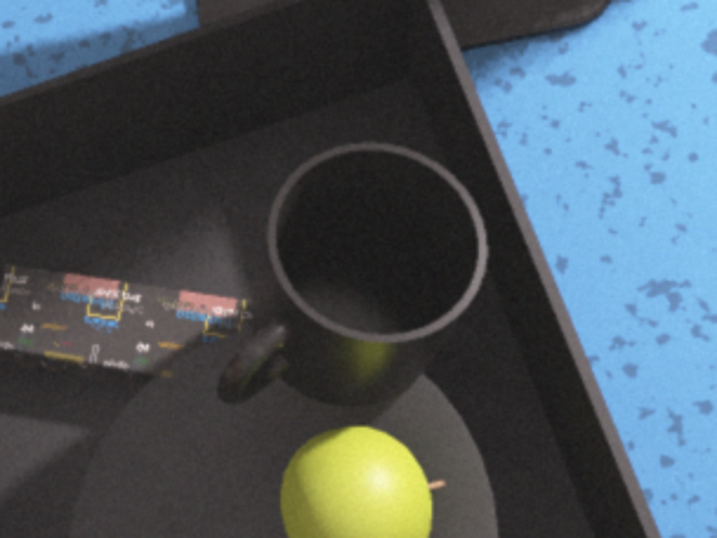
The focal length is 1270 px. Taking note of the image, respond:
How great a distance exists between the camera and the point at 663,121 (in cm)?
67.8

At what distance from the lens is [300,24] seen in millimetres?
594

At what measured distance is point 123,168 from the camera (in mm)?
671

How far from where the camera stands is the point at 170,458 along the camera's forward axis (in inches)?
23.72

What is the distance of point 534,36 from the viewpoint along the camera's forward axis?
2.271 feet

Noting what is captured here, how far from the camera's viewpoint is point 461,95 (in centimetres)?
56.8

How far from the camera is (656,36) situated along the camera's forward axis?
0.692 meters
